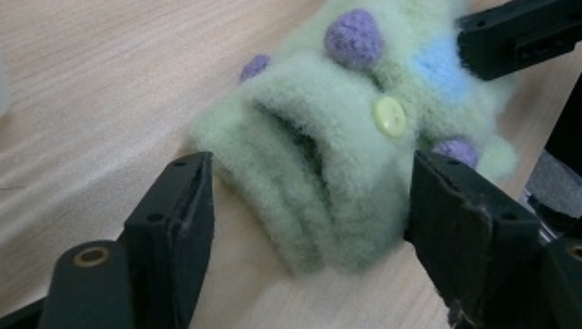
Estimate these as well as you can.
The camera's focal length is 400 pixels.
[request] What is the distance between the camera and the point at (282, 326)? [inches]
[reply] 4.5 inches
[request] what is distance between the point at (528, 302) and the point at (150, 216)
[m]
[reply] 0.066 metres
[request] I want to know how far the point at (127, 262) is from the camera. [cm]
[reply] 6.3 centimetres
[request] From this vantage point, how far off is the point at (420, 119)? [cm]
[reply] 11.2 centimetres
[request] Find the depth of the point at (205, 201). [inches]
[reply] 3.4 inches
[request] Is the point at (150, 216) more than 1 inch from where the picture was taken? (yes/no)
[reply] Yes
